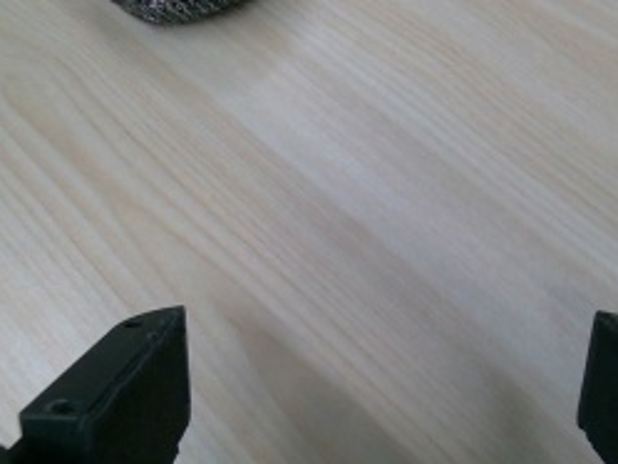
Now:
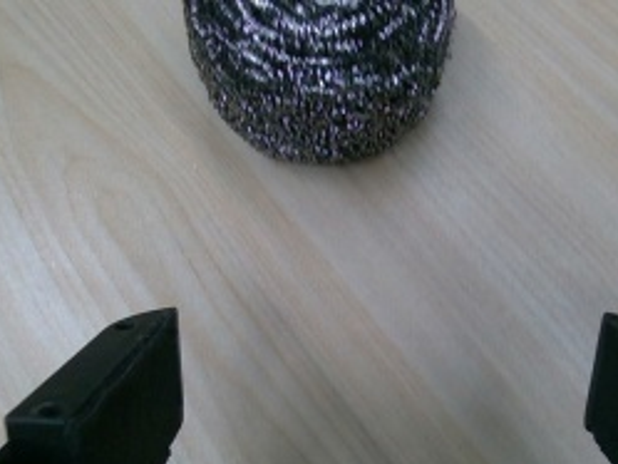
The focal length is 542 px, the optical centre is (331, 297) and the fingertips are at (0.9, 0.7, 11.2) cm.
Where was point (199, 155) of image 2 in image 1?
[89, 33]
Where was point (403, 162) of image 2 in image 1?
[269, 10]
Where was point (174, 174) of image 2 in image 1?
[69, 53]
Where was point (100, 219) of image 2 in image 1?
[7, 101]
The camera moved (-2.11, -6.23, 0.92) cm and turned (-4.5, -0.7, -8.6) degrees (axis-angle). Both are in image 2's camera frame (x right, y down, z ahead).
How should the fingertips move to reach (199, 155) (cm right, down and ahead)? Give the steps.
In image 1: (89, 33)
Lens distortion: small
Without the rotation = (89, 33) rotated by (4.5, 0.7, 8.6) degrees = (133, -55)
Disparity in y = -55 - 155 = -210 px
Pixels from centre = -55 - 297 = -352 px
Depth = (focal length * move down - pixels from centre * move ahead) / disparity = (542 * (-6.23) - (-352) * 0.92) / (-210) = (-3376.66 - (-323.84)) / (-210) = -3052.82 / (-210) = 14.5 cm
Right of the camera = (x - centre x) * depth / focal length = (199 - 331) * 14.5 / 542 = -3.5 cm
Down from the camera = (y - centre y) * depth / focal length = (155 - 297) * 14.5 / 542 = -3.8 cm
Offset = (right, down, depth) - fingertips = (-3.5, -3.8, 14.5) - (0.9, 0.7, 11.2) = (-4.4, -4.5, 3.3) cm
Between the fingers? no
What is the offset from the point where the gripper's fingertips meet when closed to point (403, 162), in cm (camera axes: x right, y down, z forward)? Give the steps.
In image 1: (269, 10)
Lens distortion: small
Without the rotation = (269, 10) rotated by (4.5, 0.7, 8.6) degrees = (322, -53)
Disparity in y = -53 - 162 = -215 px
Pixels from centre = -53 - 297 = -350 px
Depth = (focal length * move down - pixels from centre * move ahead) / disparity = (542 * (-6.23) - (-350) * 0.92) / (-215) = (-3376.66 - (-322)) / (-215) = -3054.66 / (-215) = 14.2 cm
Right of the camera = (x - centre x) * depth / focal length = (403 - 331) * 14.2 / 542 = 1.9 cm
Down from the camera = (y - centre y) * depth / focal length = (162 - 297) * 14.2 / 542 = -3.5 cm
Offset = (right, down, depth) - fingertips = (1.9, -3.5, 14.2) - (0.9, 0.7, 11.2) = (1.0, -4.2, 3.0) cm
Between the fingers? no
